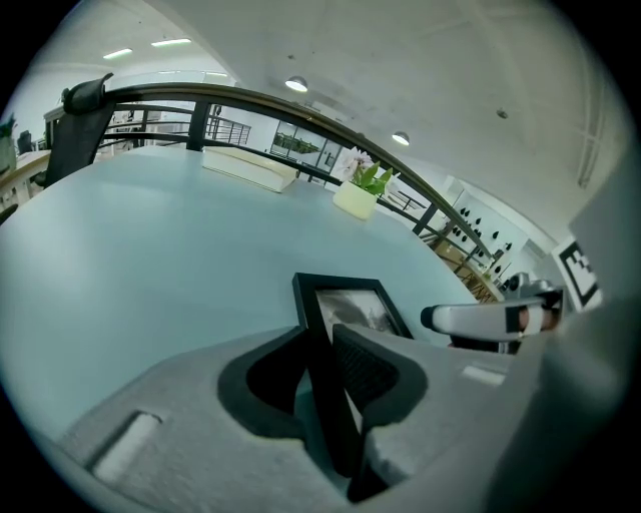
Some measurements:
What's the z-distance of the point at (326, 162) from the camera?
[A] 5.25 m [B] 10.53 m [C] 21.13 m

A

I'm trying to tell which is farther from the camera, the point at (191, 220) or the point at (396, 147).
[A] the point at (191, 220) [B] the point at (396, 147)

B

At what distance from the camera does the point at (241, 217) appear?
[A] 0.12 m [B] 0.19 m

B

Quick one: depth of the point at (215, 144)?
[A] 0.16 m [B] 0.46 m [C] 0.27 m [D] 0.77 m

B

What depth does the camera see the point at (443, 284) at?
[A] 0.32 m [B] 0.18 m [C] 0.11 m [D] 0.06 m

A

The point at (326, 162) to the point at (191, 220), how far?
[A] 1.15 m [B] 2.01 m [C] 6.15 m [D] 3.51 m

C

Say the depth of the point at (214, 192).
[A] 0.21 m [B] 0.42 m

A

